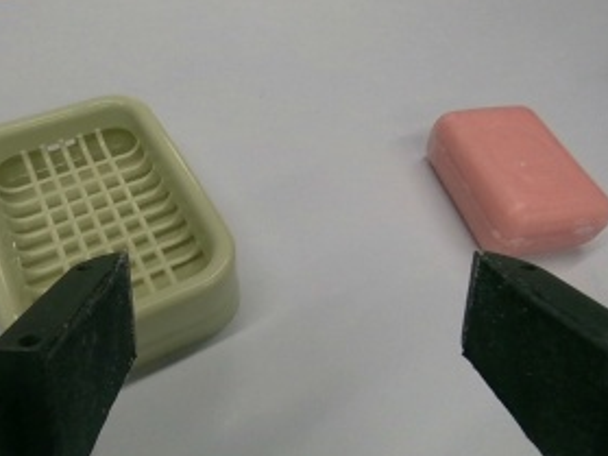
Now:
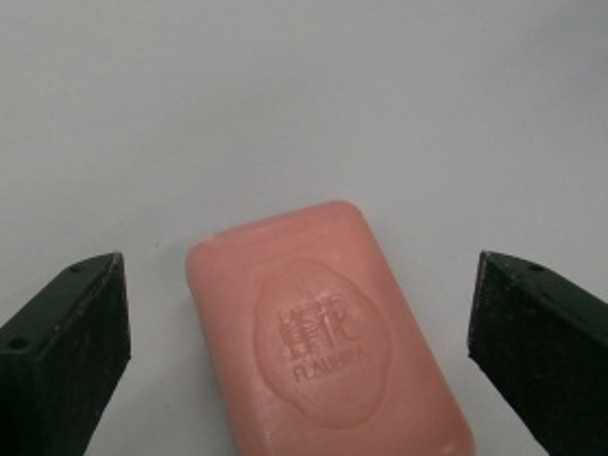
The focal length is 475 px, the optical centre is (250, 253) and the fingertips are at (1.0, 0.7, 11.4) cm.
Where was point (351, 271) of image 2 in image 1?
[536, 134]
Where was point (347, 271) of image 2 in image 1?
[534, 134]
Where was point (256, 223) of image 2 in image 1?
[477, 110]
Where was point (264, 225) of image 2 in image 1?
[483, 111]
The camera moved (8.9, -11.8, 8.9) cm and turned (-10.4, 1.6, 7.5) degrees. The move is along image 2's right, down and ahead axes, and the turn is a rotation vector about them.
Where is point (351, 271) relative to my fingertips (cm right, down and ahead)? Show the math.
Match in image 1: (536, 134)
Lens distortion: small
Without the rotation = (536, 134) rotated by (10.4, -1.6, -7.5) degrees = (513, 1)
Shift in y = 1 - 271 = -270 px
Pixels from centre = 1 - 253 = -252 px
Depth = (focal length · move down - pixels from centre · move ahead) / shift = (475 · (-11.8) - (-252) · 8.9) / (-270) = (-5605 - (-2242.8)) / (-270) = -3362.2 / (-270) = 12.5 cm
Right of the camera = (x - centre x) · depth / focal length = (351 - 250) · 12.5 / 475 = 2.7 cm
Down from the camera = (y - centre y) · depth / focal length = (271 - 253) · 12.5 / 475 = 0.5 cm
Offset = (right, down, depth) - fingertips = (2.7, 0.5, 12.5) - (1.0, 0.7, 11.4) = (1.7, -0.2, 1.1) cm
Would the fingertips close on that exact spot? maybe
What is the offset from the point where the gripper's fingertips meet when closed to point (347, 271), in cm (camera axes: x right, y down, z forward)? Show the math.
Match in image 1: (534, 134)
Lens distortion: small
Without the rotation = (534, 134) rotated by (10.4, -1.6, -7.5) degrees = (511, 1)
Shift in y = 1 - 271 = -270 px
Pixels from centre = 1 - 253 = -252 px
Depth = (focal length · move down - pixels from centre · move ahead) / shift = (475 · (-11.8) - (-252) · 8.9) / (-270) = (-5605 - (-2242.8)) / (-270) = -3362.2 / (-270) = 12.5 cm
Right of the camera = (x - centre x) · depth / focal length = (347 - 250) · 12.5 / 475 = 2.6 cm
Down from the camera = (y - centre y) · depth / focal length = (271 - 253) · 12.5 / 475 = 0.5 cm
Offset = (right, down, depth) - fingertips = (2.6, 0.5, 12.5) - (1.0, 0.7, 11.4) = (1.6, -0.2, 1.1) cm
Would the fingertips close on that exact spot? maybe
